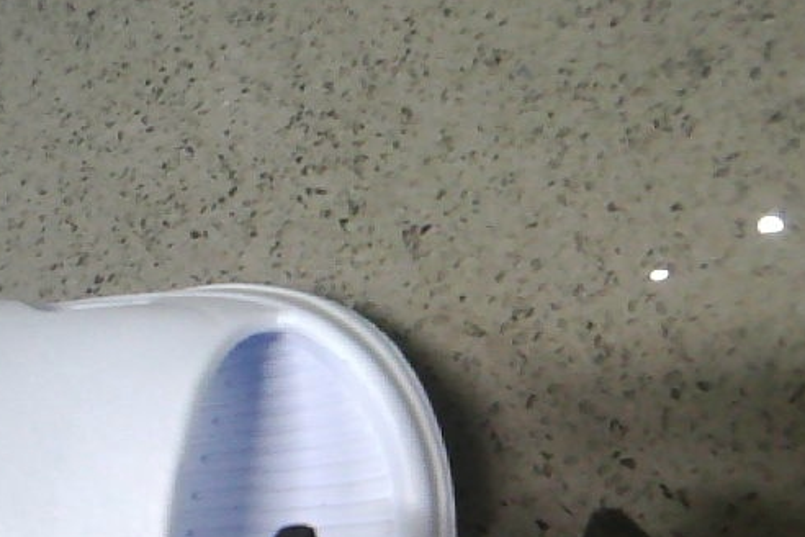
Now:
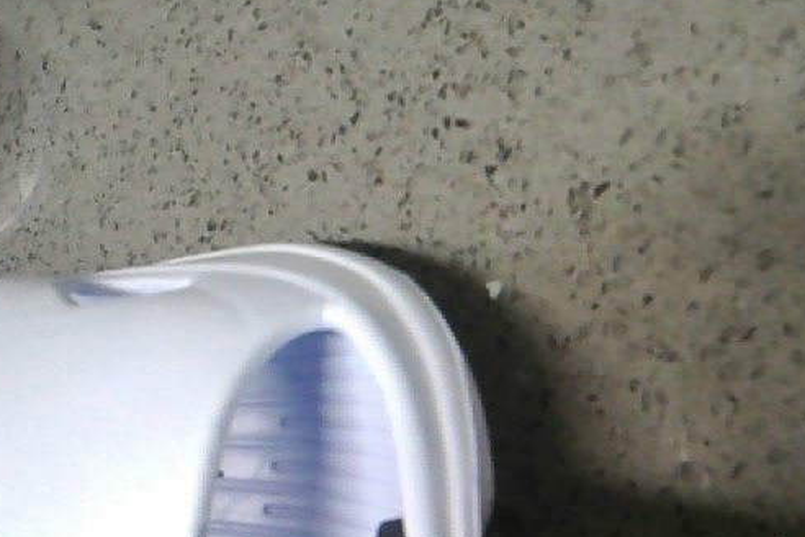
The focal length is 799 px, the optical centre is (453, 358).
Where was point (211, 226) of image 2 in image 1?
[99, 280]
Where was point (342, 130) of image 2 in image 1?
[222, 200]
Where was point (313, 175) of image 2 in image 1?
[195, 234]
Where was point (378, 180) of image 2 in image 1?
[253, 234]
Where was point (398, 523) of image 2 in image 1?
moved
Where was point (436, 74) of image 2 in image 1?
[298, 159]
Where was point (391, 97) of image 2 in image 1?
[263, 175]
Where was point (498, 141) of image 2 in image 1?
[348, 202]
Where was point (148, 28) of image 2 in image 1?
[39, 132]
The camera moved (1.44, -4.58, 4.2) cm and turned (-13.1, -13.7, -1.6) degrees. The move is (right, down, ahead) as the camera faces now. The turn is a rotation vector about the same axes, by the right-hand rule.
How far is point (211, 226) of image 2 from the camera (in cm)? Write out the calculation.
Match in image 1: (99, 280)
Lens distortion: small
With the camera's turn undone = (99, 280) rotated by (13.1, 13.7, 1.6) degrees = (303, 93)
Shift in y = 93 - 226 = -133 px
Pixels from centre = 93 - 358 = -265 px
Depth = (focal length * move down - pixels from centre * move ahead) / shift = (799 * (-4.58) - (-265) * 4.2) / (-133) = (-3659.42 - (-1113)) / (-133) = -2546.42 / (-133) = 19.1 cm
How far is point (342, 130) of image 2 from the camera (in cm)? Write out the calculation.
Match in image 1: (222, 200)
Lens distortion: small
With the camera's turn undone = (222, 200) rotated by (13.1, 13.7, 1.6) degrees = (418, 3)
Shift in y = 3 - 130 = -127 px
Pixels from centre = 3 - 358 = -355 px
Depth = (focal length * move down - pixels from centre * move ahead) / shift = (799 * (-4.58) - (-355) * 4.2) / (-127) = (-3659.42 - (-1491)) / (-127) = -2168.42 / (-127) = 17.1 cm
